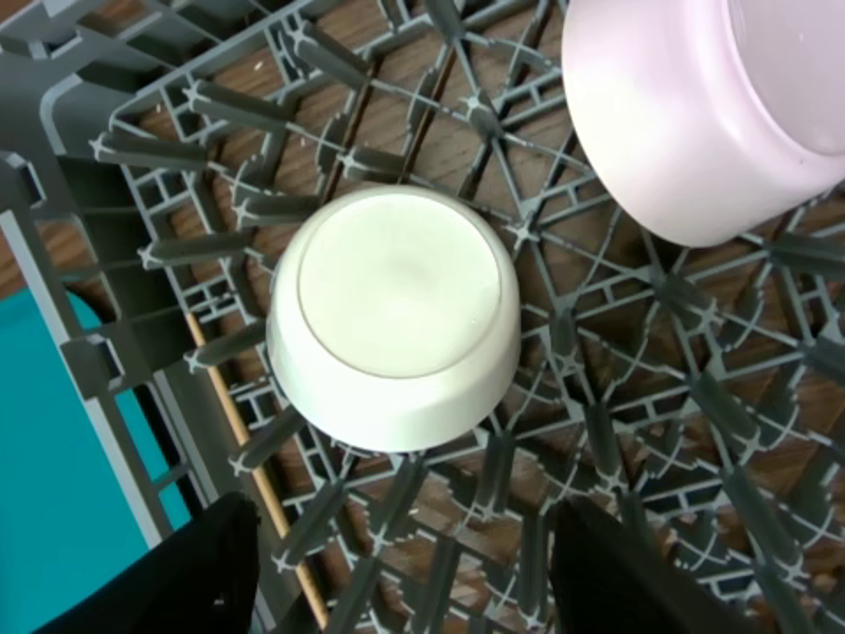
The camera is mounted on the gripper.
Is the dish rack at column 743, row 377 neither right of the centre nor in the exact middle of the photo?
Answer:
No.
Is the strip of image to the left of the dish rack at column 743, row 377 narrower than the strip to its right?
Answer:
No.
